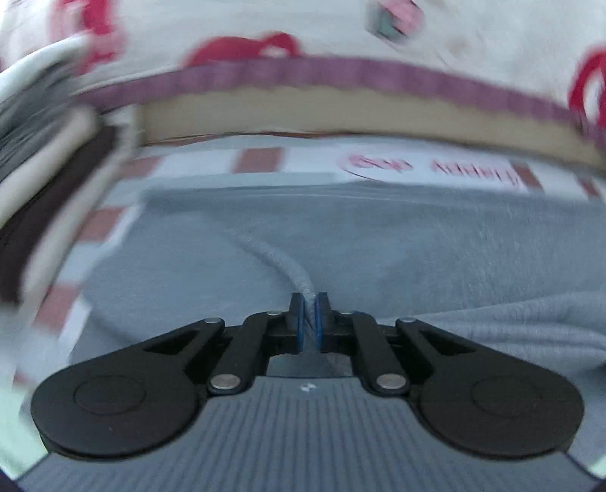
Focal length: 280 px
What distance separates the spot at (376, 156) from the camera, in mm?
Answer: 382 mm
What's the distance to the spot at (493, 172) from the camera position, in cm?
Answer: 35.8 cm
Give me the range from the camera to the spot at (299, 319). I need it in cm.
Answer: 11.0 cm
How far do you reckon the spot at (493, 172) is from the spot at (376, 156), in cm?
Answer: 18.8 cm
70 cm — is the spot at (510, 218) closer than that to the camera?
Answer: yes
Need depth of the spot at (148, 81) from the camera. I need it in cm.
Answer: 35.2 cm
